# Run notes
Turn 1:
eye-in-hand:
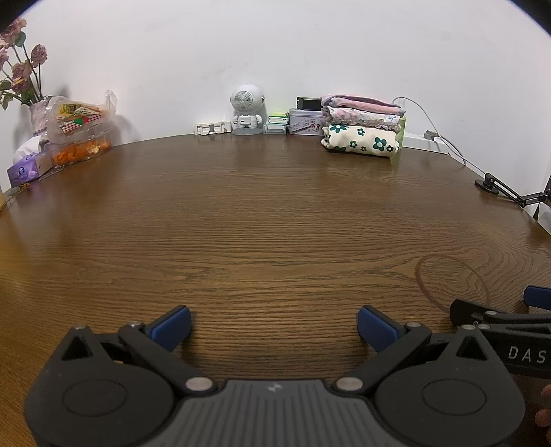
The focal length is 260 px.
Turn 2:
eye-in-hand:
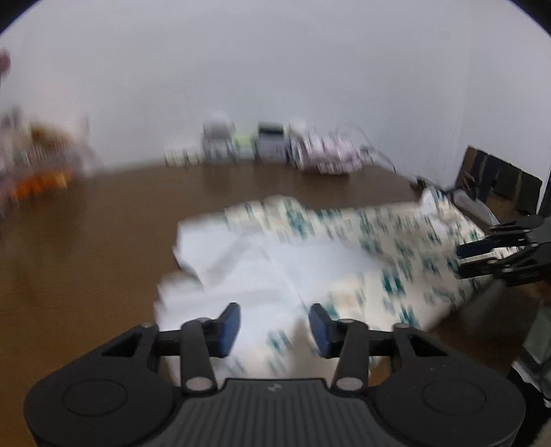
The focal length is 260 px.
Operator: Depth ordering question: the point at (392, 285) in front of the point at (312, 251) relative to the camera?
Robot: yes
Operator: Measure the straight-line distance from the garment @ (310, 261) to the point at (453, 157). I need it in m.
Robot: It comes to 1.360 m.
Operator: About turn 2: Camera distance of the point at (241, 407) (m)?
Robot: Approximately 0.051 m.
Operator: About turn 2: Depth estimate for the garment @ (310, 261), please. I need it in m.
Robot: I'd say 0.303 m.
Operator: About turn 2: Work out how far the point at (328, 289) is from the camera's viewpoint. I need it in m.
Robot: Somewhere near 0.264 m.
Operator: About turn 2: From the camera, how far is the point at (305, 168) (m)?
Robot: The depth is 0.628 m.
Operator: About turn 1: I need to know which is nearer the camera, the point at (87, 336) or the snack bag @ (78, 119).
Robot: Should be the point at (87, 336).
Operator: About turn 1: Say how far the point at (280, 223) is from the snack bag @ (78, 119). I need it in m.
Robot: It's about 0.681 m.
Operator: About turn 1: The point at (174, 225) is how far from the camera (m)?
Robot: It's roughly 0.252 m from the lens.
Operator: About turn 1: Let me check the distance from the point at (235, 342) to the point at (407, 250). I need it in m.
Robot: My estimate is 0.174 m.
